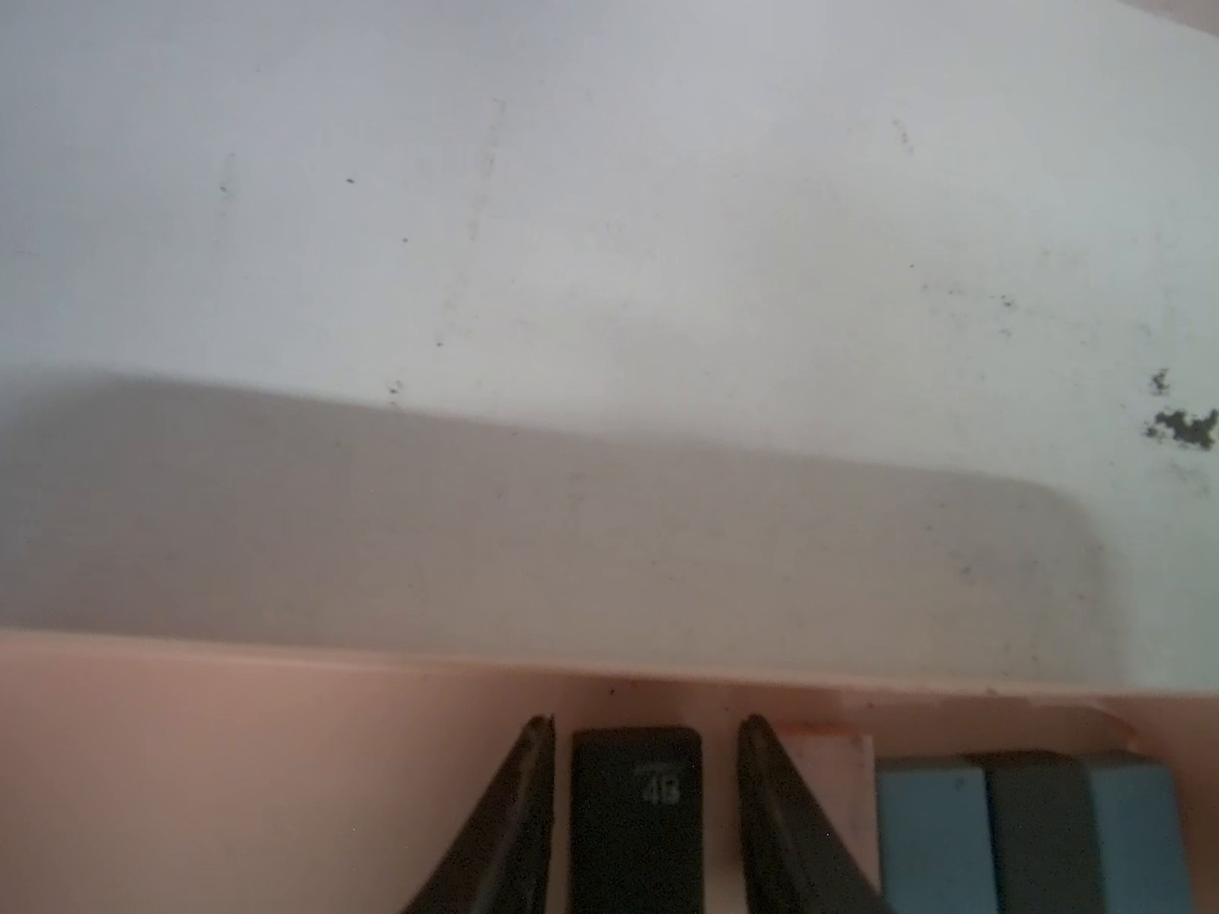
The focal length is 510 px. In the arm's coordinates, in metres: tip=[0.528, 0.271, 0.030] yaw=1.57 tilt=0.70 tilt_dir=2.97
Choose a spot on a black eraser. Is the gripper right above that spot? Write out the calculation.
Black eraser: at (637, 815)
Spot straight below the gripper: (650, 745)
Offset right in the picture ≈ -0.003 m
Offset up in the picture ≈ -0.009 m
Picture right, in the arm's axes = (cos(yaw), sin(yaw)) = (cos(1.57), sin(1.57)) = (0.001, 1.000)
Picture up, in the arm's axes = (-sin(yaw), cos(yaw)) = (-1.000, 0.001)
Move = offset right · picture right + offset up · picture up = -0.003 · (0.001, 1.000) + (-0.009) · (-1.000, 0.001) = (0.009, -0.003) m
Goal = tip + move = (0.528, 0.271) + (0.009, -0.003) = (0.537, 0.268) m
Distance to move = √(0.009² + (-0.003)²) = 0.009 m
Lined up (within 0.02 m)? 0.009 < 0.02, so yes
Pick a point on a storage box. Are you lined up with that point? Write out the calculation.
Storage box: at (238, 790)
Spot straight below the gripper: (650, 745)
Offset right in the picture ≈ -0.073 m
Offset up in the picture ≈ -0.007 m
Picture right, in the arm's axes = (cos(yaw), sin(yaw)) = (cos(1.57), sin(1.57)) = (0.001, 1.000)
Picture up, in the arm's axes = (-sin(yaw), cos(yaw)) = (-1.000, 0.001)
Move = offset right · picture right + offset up · picture up = -0.073 · (0.001, 1.000) + (-0.007) · (-1.000, 0.001) = (0.007, -0.073) m
Goal = tip + move = (0.528, 0.271) + (0.007, -0.073) = (0.535, 0.198) m
Distance to move = √(0.007² + (-0.073)²) = 0.073 m
Lined up (within 0.02 m)? 0.073 ≥ 0.02, so no
